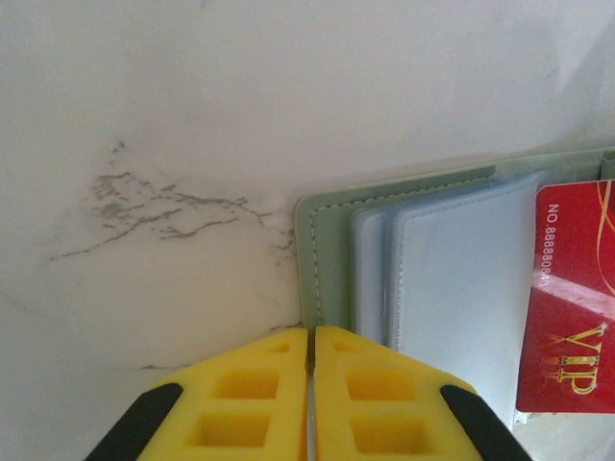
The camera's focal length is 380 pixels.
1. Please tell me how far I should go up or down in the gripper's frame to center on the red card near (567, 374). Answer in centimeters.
You'd move 2.8 cm down.
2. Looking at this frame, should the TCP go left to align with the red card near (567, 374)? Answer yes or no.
no
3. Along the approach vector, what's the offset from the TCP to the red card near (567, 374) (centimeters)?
The red card near (567, 374) is 1.5 cm ahead.
